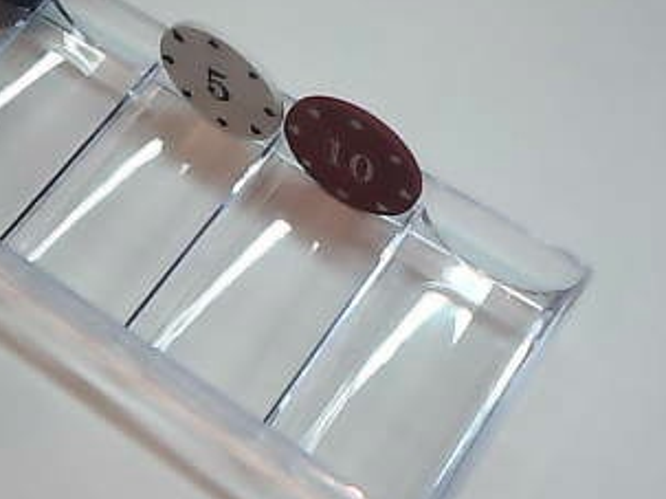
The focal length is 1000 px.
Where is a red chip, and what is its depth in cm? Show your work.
Position in the image: (341, 143)
Edges: (299, 100), (408, 209)
Size in the image = sqrt((408 - 299)**2 + (209 - 100)**2) = 154 px
Real size ~ 3.8 cm
Distance from the camera = focal length * real size / size in the image = 1000 * 3.8 / 154 = 24.7 cm
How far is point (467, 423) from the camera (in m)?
0.24
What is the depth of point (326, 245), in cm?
26.0
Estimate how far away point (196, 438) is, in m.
0.24
